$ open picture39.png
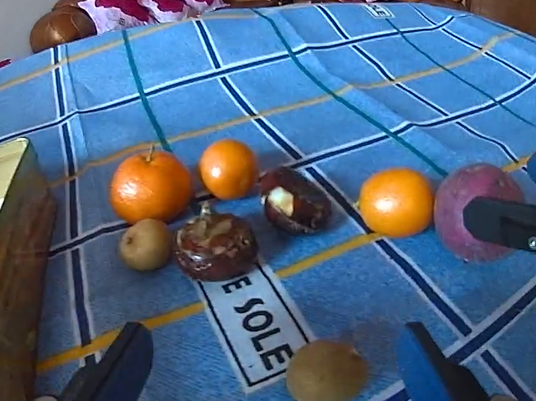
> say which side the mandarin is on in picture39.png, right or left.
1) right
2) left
2
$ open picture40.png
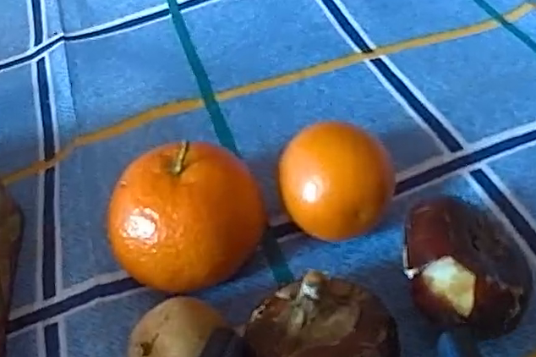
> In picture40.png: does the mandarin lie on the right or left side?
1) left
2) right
1
